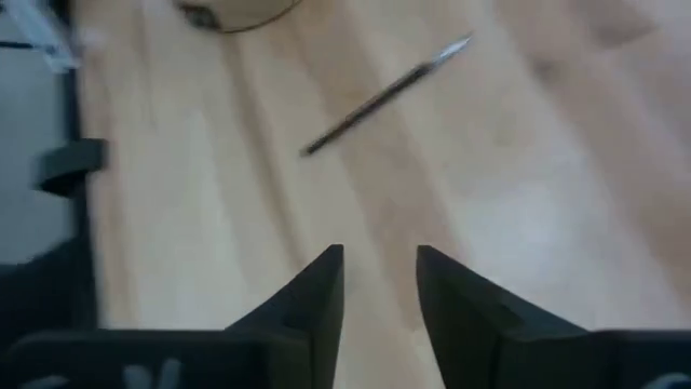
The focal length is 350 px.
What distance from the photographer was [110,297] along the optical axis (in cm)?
23.2

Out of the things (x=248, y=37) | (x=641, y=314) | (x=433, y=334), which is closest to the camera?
(x=433, y=334)

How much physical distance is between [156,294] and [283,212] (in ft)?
0.324

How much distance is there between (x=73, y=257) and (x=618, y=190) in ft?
1.157

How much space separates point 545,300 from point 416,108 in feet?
0.449

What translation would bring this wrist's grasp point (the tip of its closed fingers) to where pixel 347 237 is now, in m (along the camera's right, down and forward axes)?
(-0.010, 0.007, 0.106)

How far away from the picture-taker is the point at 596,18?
22.8cm

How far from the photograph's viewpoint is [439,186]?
0.214 metres

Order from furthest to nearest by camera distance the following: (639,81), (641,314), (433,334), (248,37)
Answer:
(248,37), (639,81), (641,314), (433,334)

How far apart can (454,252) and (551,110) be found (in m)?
0.108

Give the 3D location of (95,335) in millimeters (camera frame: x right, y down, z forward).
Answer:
(-26, 14, 36)

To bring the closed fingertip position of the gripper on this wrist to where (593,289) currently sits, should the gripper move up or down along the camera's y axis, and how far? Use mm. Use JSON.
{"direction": "down", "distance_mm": 31}

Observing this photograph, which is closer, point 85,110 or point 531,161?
point 531,161

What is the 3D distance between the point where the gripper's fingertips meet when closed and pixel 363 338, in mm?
108

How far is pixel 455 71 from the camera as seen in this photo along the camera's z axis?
0.234m

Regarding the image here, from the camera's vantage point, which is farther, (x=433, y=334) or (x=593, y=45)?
(x=593, y=45)

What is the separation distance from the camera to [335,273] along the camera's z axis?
0.083 meters

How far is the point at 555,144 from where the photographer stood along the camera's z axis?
0.209 metres

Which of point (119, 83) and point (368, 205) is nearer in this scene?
point (368, 205)

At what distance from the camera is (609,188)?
19.7 cm

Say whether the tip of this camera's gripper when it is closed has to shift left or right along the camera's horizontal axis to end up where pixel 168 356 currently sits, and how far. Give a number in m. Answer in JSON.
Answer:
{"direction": "left", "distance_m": 0.029}

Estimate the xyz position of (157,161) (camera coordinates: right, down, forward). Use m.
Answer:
(-0.140, -0.026, 0.257)

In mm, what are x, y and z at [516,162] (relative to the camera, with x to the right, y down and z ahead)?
(102, -20, 210)

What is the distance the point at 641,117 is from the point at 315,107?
20.1 centimetres

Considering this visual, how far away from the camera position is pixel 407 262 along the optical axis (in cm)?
20.5

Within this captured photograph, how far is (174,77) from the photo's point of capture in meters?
0.277

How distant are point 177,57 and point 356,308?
24.1 centimetres
